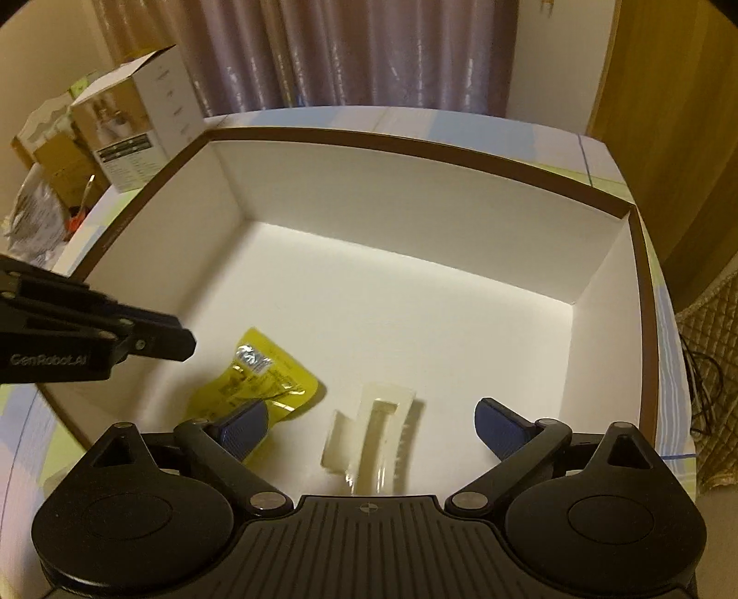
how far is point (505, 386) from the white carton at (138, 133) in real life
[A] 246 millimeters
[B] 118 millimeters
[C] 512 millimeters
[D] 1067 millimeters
[C]
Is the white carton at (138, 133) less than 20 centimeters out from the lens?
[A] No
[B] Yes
[A]
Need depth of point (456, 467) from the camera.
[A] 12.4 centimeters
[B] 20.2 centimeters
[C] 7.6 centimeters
[B]
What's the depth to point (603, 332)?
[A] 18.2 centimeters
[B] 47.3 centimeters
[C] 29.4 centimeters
[A]
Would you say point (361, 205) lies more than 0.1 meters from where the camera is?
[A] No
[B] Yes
[B]
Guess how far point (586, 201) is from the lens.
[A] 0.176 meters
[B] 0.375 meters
[A]
